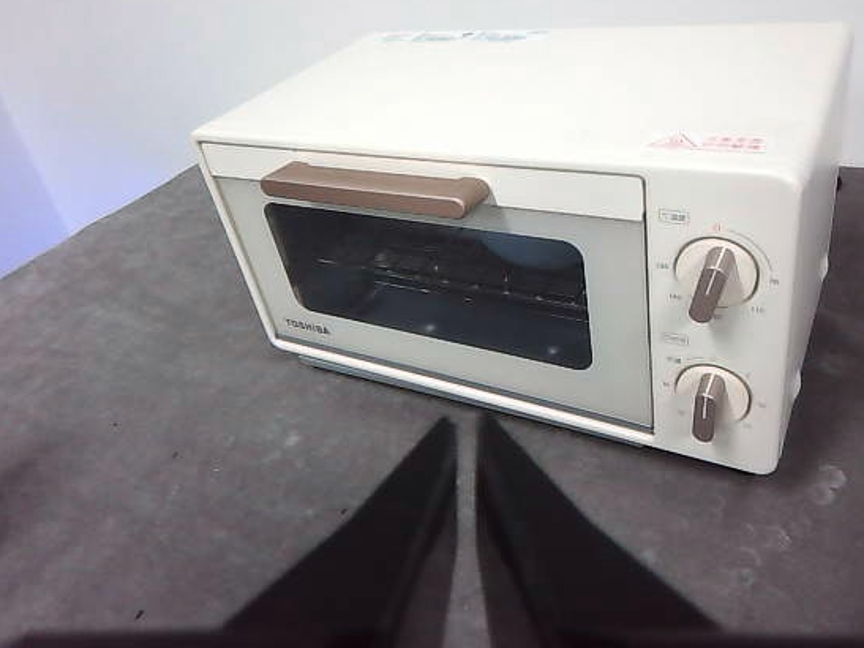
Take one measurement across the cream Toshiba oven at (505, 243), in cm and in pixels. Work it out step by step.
Physical span ≈ 26.8 cm
Opposite edges: (490, 406), (527, 30)
Span in pixels = √((527 - 490)² + (406 - 30)²) = 378 px
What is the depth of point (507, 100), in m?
0.41
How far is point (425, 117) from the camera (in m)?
0.41
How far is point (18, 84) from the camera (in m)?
1.21
